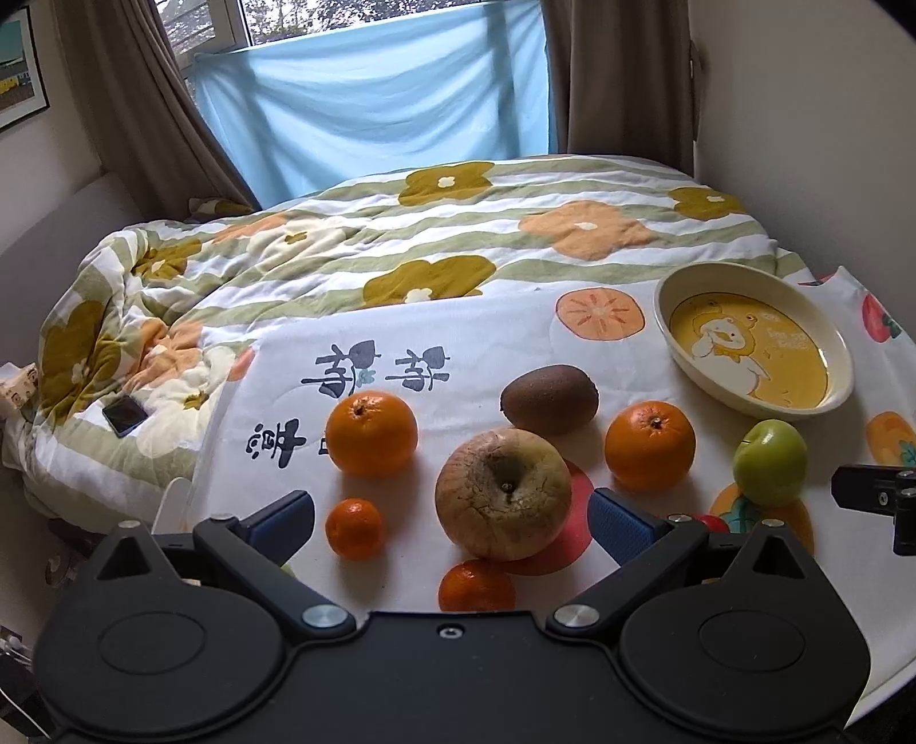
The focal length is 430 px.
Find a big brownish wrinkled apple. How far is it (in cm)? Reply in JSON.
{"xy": [504, 489], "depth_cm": 20.7}
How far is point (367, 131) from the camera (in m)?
1.350
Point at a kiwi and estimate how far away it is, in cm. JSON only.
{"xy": [548, 401], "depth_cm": 27.5}
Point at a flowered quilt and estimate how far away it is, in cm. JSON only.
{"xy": [160, 313], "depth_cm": 87.4}
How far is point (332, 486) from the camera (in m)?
0.288
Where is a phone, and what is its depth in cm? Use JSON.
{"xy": [125, 414], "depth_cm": 67.2}
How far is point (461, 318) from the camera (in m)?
0.396
